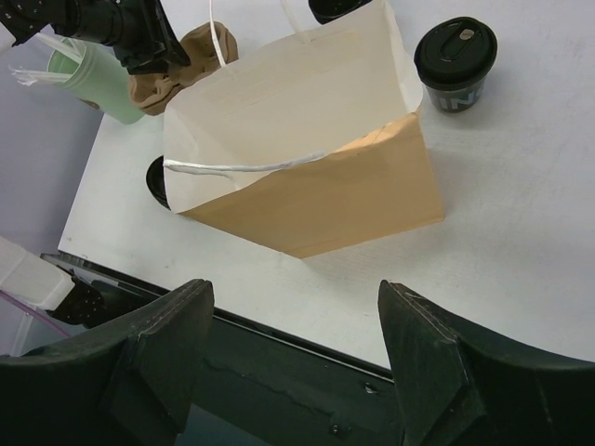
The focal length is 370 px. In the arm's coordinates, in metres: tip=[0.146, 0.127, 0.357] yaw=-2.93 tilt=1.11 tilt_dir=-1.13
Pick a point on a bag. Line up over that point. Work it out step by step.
Bag: pixel (288, 178)
Going straight down, the gripper lands at: (405, 284)
Offset right in the image ≈ -0.047 m
Offset up in the image ≈ 0.072 m
Image right, in the arm's axes = (cos(yaw), sin(yaw)) = (cos(-2.93), sin(-2.93)) = (-0.978, -0.210)
Image up, in the arm's axes = (-sin(yaw), cos(yaw)) = (0.210, -0.978)
Move = offset right * image right + offset up * image up = -0.047 * (-0.978, -0.210) + 0.072 * (0.210, -0.978) = (0.061, -0.061) m
Goal = tip + move = (0.146, 0.127) + (0.061, -0.061) = (0.207, 0.066) m
Length of the move = sqrt(0.061^2 + (-0.061)^2) = 0.086 m
Lined up before the move (within 0.02 m)? 0.086 >= 0.02, so no
